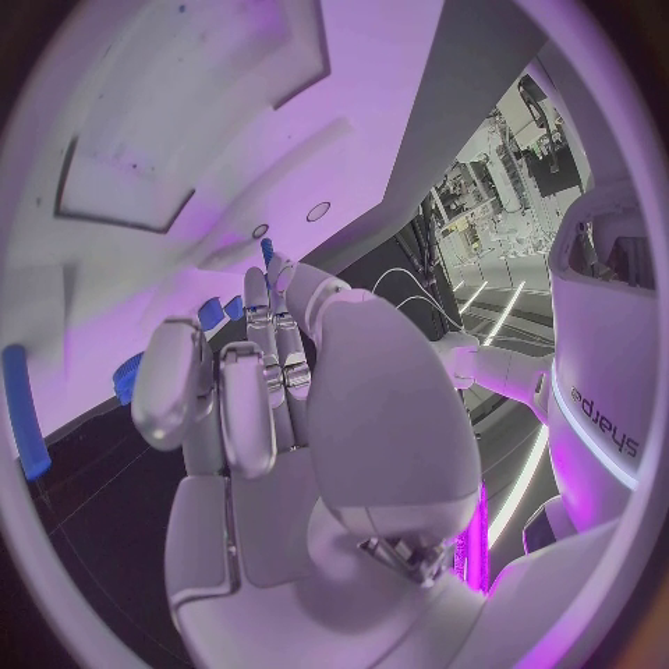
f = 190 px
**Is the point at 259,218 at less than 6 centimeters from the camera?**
No.

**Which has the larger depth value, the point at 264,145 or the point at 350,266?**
The point at 350,266.

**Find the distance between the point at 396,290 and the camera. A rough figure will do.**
63 centimeters.

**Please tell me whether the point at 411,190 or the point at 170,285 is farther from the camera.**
The point at 411,190.

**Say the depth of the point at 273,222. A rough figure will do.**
12 centimeters.

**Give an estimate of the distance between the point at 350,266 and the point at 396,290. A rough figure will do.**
18 centimeters.

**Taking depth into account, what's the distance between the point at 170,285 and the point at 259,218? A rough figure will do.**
7 centimeters.

